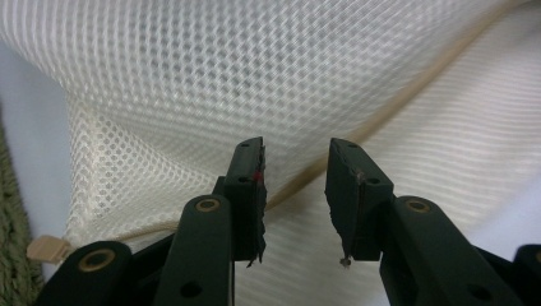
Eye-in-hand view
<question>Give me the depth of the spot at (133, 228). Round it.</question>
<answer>The spot at (133, 228) has a depth from the camera of 0.12 metres.</answer>
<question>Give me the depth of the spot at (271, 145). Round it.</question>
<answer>The spot at (271, 145) has a depth from the camera of 0.13 metres.</answer>
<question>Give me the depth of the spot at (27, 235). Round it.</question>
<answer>The spot at (27, 235) has a depth from the camera of 0.15 metres.</answer>
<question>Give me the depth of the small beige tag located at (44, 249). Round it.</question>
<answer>The small beige tag located at (44, 249) has a depth from the camera of 0.14 metres.</answer>
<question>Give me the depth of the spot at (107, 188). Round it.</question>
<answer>The spot at (107, 188) has a depth from the camera of 0.14 metres.</answer>
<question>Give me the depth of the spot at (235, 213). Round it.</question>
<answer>The spot at (235, 213) has a depth from the camera of 0.08 metres.</answer>
